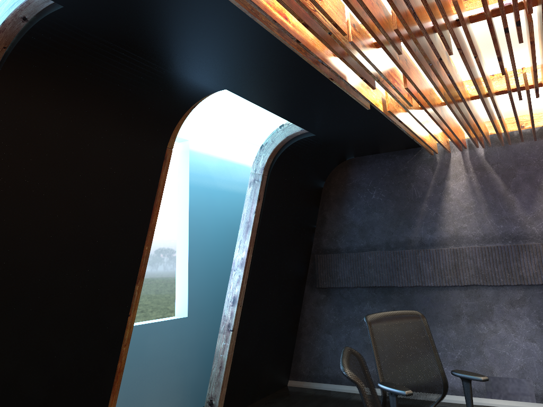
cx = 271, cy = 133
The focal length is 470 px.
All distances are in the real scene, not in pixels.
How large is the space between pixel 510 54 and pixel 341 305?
14.2 feet

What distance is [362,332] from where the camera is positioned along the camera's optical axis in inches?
240

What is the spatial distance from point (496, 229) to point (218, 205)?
359 cm

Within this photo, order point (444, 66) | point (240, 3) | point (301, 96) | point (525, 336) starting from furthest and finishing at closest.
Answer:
1. point (525, 336)
2. point (301, 96)
3. point (444, 66)
4. point (240, 3)

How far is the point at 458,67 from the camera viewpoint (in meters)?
4.95

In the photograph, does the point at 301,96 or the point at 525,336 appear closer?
the point at 301,96

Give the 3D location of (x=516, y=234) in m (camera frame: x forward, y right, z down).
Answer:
(5.46, 2.88, 1.18)

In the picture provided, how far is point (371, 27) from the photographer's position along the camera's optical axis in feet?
9.03

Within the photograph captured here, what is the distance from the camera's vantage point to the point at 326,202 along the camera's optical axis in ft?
22.2

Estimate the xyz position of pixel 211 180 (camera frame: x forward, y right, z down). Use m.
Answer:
(6.55, -0.84, 0.67)

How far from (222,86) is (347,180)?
3.40 metres

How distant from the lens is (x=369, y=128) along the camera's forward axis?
5.18 metres

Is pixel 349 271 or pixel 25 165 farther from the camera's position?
pixel 349 271

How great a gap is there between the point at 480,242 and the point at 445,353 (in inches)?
54.6

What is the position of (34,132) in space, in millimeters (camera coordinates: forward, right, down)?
(3050, -1553, -10)

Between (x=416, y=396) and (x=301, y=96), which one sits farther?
(x=301, y=96)

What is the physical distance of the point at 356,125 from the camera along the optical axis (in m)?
5.05

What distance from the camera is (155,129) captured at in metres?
3.91

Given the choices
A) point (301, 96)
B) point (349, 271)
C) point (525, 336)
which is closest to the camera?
point (301, 96)

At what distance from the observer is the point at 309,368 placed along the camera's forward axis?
250 inches

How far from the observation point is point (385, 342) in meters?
3.41

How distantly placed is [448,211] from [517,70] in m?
2.24

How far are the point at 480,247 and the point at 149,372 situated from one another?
4053 millimetres
